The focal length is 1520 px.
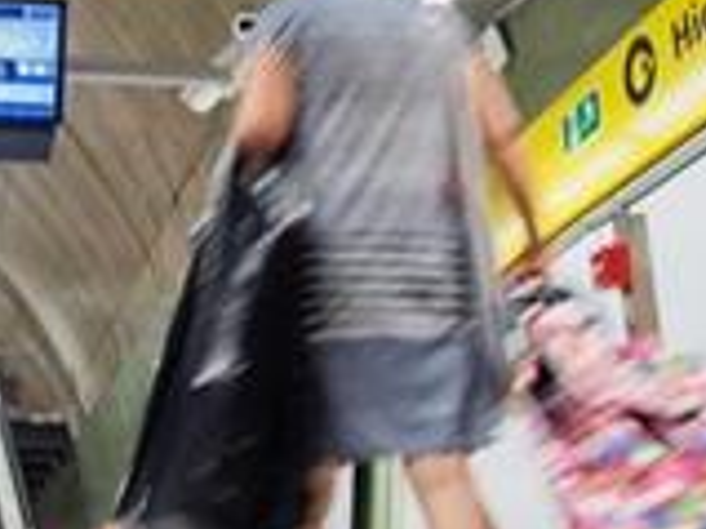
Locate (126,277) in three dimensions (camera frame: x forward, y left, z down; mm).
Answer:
(14690, 2237, 130)

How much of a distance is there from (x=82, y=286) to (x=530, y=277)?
14.4m

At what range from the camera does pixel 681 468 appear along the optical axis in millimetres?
2086

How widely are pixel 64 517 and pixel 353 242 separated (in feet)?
81.5

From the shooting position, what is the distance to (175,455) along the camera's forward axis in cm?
244

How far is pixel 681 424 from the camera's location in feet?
6.99

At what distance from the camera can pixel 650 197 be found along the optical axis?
17.7ft

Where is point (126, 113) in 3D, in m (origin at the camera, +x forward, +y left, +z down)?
(11.89, 1.81, -1.20)

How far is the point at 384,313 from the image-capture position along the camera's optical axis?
225 centimetres

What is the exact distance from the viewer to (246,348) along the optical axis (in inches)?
92.1

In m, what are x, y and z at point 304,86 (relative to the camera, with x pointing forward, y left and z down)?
(2.40, 0.08, -0.28)

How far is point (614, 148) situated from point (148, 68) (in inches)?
113

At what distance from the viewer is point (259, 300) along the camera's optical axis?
234 centimetres

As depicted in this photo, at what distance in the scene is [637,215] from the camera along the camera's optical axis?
5450mm

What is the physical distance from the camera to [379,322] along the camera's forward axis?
7.35ft

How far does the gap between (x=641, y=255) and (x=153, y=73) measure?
129 inches
